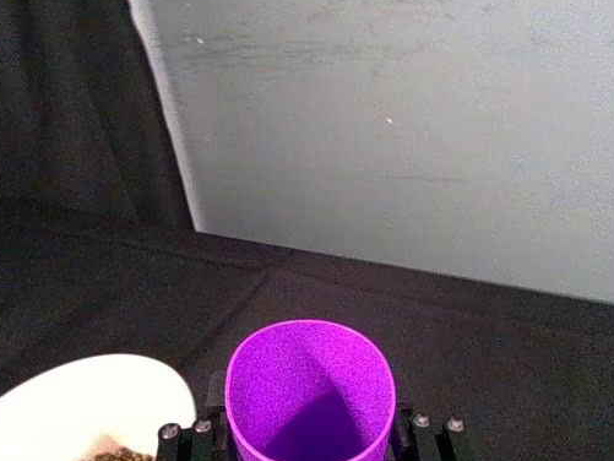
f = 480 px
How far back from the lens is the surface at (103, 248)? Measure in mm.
564 millimetres.

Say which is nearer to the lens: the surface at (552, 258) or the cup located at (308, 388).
The cup located at (308, 388).

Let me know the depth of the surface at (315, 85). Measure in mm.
Looks like 722 millimetres.

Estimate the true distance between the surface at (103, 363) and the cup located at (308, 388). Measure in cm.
It comes to 15.9 centimetres.

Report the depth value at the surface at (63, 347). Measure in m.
Looks like 0.415 metres.

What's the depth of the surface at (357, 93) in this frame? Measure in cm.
About 69.8 centimetres from the camera.

